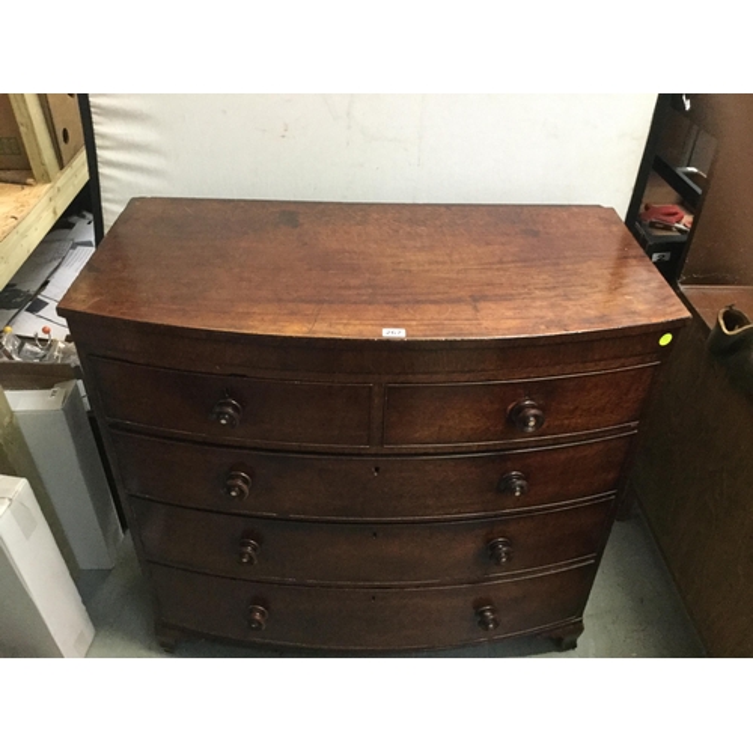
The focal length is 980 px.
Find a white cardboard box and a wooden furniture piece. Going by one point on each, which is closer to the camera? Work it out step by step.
White cardboard box: pixel (71, 470), depth ≈ 214.2 cm
Wooden furniture piece: pixel (371, 411), depth ≈ 166.6 cm
Compare the depths: 166.6 < 214.2
Answer: wooden furniture piece
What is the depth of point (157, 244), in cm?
177.4
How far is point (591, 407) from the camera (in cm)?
171.9
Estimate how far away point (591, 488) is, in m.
1.85
